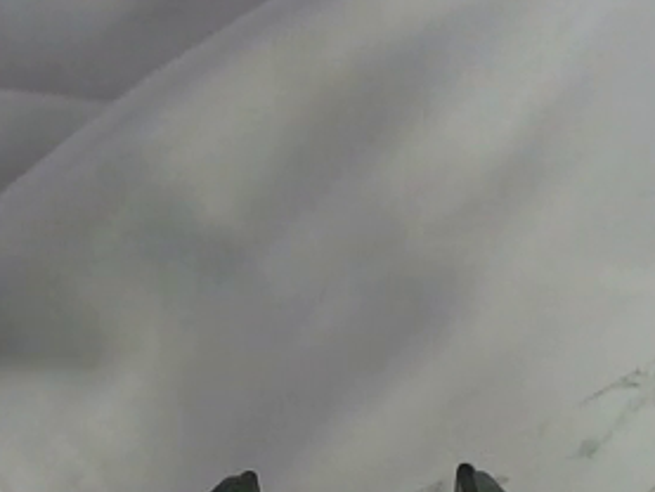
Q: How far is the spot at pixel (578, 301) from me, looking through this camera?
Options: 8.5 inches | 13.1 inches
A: 8.5 inches
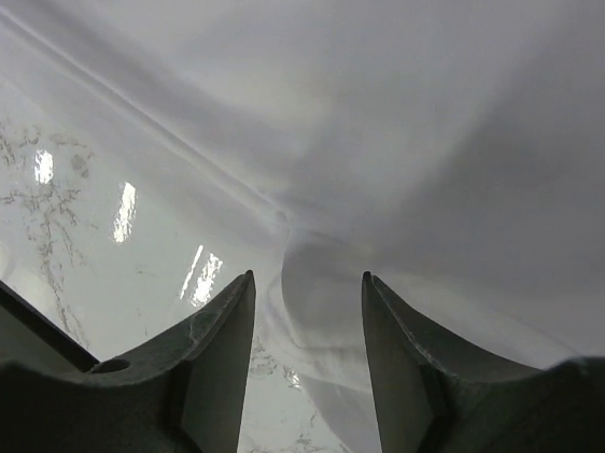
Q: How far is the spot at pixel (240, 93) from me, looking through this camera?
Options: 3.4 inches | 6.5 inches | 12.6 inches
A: 6.5 inches
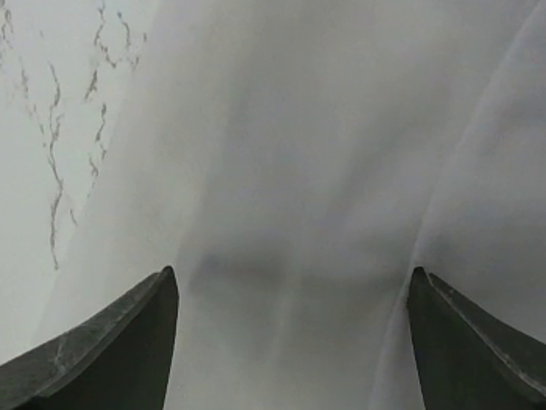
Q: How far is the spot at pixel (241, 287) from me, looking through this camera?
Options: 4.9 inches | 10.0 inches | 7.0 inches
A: 7.0 inches
